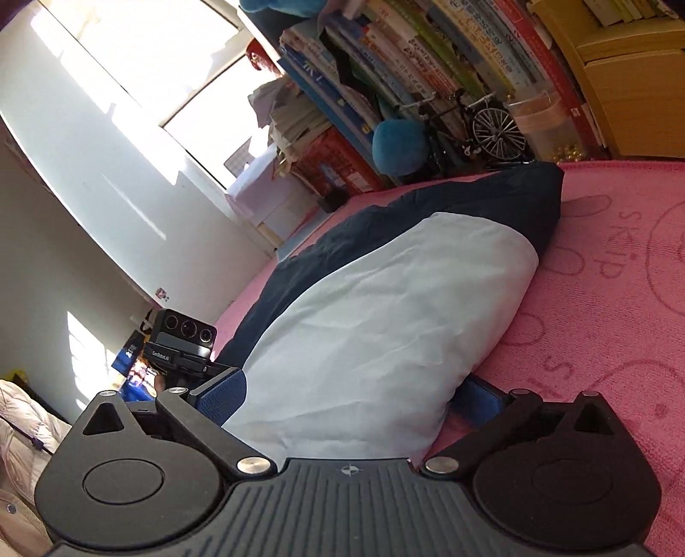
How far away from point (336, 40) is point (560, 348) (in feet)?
1.31

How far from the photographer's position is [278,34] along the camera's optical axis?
0.35 m

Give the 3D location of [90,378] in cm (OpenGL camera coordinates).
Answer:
(-154.6, -49.2, -140.0)

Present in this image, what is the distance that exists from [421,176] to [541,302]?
11.72 inches

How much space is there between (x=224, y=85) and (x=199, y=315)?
0.64 meters

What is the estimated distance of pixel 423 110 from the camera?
321 mm

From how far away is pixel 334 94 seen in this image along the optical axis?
382 mm

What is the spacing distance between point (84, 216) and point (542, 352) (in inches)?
38.37

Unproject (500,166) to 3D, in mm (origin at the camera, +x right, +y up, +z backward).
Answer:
(152, 130, -280)

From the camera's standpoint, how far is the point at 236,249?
0.79m

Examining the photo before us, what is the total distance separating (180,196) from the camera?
710mm

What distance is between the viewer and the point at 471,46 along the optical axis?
0.725 ft

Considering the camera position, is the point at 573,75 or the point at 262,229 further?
the point at 262,229

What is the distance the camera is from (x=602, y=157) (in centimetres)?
16.6

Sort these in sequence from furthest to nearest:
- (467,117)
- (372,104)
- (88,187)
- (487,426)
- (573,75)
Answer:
(88,187), (372,104), (467,117), (573,75), (487,426)

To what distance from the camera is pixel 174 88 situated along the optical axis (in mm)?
646

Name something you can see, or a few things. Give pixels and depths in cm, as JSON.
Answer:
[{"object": "model bicycle", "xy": [479, 128], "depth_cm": 27.8}]

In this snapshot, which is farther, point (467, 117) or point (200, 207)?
point (200, 207)
